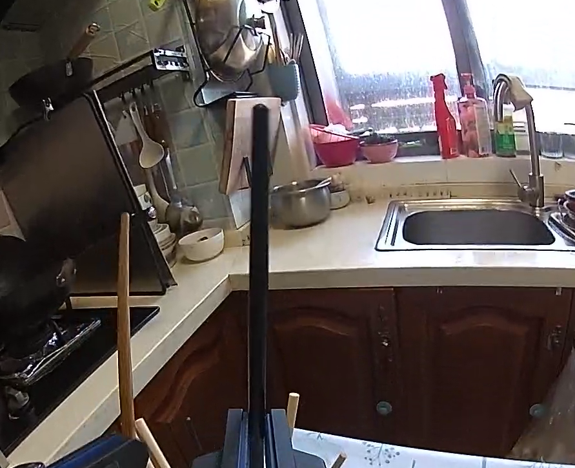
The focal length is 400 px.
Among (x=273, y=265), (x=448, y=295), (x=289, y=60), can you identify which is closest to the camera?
(x=448, y=295)

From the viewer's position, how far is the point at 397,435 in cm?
84.2

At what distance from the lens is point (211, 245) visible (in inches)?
38.09

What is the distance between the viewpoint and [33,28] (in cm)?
99.2

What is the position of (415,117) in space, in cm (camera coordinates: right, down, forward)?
(43.8, -41.7, 128.6)

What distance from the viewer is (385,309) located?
0.763 m

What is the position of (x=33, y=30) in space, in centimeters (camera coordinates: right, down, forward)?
(-79.6, -74.2, 99.9)

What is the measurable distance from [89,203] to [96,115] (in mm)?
205

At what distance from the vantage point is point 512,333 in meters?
0.690

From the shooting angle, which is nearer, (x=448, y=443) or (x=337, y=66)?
(x=448, y=443)

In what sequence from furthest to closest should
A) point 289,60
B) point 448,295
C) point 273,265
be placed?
1. point 289,60
2. point 273,265
3. point 448,295

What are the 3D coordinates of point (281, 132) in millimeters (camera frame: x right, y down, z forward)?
(-14, -316, 1199)

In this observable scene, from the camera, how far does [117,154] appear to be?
704mm

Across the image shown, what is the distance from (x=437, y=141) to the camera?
123.4 cm

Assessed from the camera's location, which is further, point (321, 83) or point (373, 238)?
point (321, 83)

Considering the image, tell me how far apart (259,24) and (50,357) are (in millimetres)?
939

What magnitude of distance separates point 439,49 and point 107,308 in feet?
4.164

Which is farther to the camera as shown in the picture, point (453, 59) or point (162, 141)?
point (453, 59)

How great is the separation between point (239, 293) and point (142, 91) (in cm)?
60.6

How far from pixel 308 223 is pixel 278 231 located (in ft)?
0.276

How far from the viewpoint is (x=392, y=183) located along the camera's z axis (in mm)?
1227

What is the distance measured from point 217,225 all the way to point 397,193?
0.574 meters

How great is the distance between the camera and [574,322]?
0.636 meters
